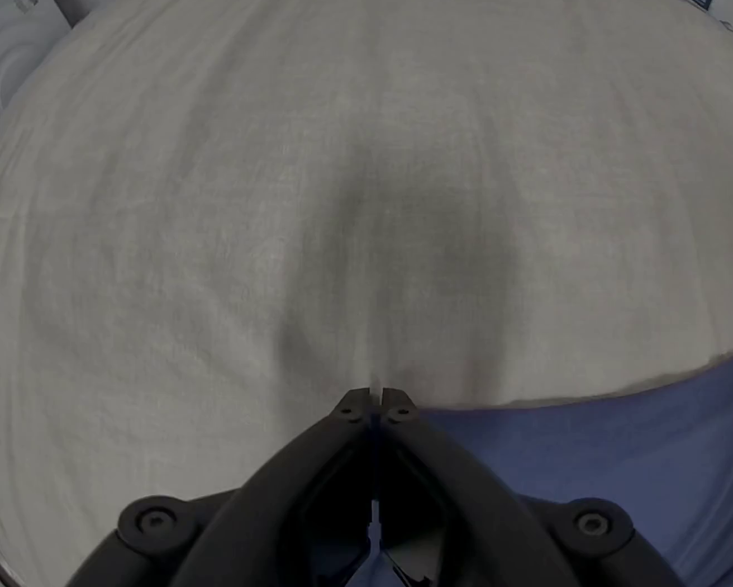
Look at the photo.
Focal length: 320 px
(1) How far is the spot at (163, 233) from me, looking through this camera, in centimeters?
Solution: 14.3 centimeters
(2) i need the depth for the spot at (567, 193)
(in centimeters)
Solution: 12.9 centimeters
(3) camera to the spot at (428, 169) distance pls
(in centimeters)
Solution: 13.7 centimeters
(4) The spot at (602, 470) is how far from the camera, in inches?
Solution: 3.8 inches
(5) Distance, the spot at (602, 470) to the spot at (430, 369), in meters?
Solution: 0.092 meters
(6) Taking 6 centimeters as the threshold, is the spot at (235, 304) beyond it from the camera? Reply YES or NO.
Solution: YES
